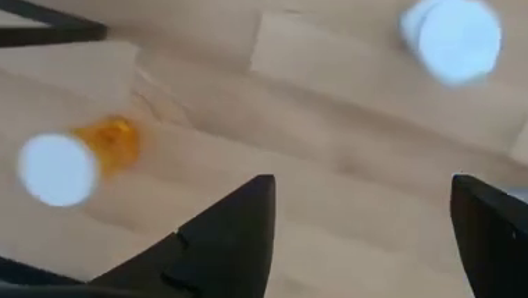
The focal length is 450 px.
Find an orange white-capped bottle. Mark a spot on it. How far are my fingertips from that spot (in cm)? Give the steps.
Where the fingertips would meet: pixel (369, 192), depth ≈ 10.9 cm
Orange white-capped bottle: pixel (66, 159), depth ≈ 26.2 cm
Ahead = object depth - fingertip depth = 26.2 - 10.9 = 15.3 cm
Right of the fingertips ≈ -16.2 cm
Down from the fingertips ≈ 0.7 cm
Distance = sqrt(ahead^2 + right^2 + down^2) = sqrt(15.3^2 + (-16.2)^2 + 0.7^2) = 22.3 cm
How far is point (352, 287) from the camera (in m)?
0.34
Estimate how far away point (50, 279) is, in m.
0.36
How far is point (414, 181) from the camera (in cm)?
31.9
